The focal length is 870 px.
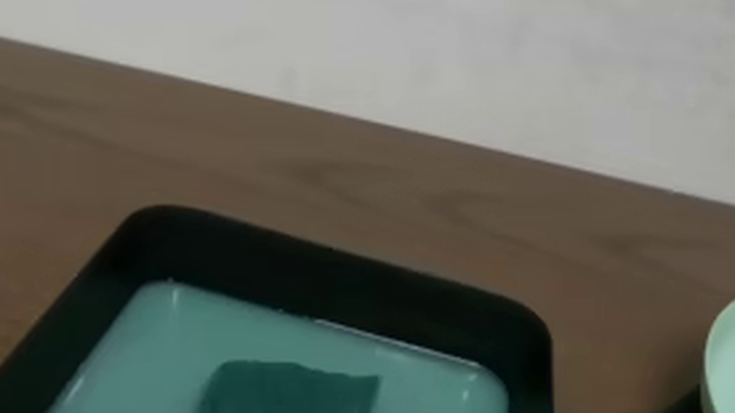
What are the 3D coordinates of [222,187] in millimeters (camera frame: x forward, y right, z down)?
(488, -82, -10)

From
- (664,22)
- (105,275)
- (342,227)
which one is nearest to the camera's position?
(105,275)

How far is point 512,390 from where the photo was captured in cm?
38.0

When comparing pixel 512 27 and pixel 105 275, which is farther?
pixel 512 27

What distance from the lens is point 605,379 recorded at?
16.23 inches

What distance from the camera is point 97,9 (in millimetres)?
587

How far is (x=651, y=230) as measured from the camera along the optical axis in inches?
22.20

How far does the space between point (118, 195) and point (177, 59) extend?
174 millimetres

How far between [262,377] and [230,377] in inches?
0.50

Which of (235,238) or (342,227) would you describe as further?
(342,227)

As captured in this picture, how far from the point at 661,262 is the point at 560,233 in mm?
63

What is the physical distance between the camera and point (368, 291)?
395 mm

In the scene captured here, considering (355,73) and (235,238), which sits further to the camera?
(355,73)

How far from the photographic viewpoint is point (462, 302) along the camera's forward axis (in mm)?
402

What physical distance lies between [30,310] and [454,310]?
7.37 inches

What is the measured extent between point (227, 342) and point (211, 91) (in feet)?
0.90

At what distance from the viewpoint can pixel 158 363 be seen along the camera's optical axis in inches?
13.50

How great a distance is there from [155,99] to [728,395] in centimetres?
38.1

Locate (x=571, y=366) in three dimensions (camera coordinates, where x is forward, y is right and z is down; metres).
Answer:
(0.416, 0.098, 0.077)

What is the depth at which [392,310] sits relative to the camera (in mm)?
395

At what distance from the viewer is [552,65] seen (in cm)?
59.0

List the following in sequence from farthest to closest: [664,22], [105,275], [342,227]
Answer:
[664,22]
[342,227]
[105,275]

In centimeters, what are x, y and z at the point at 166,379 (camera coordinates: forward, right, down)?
(33.6, -7.9, 6.8)
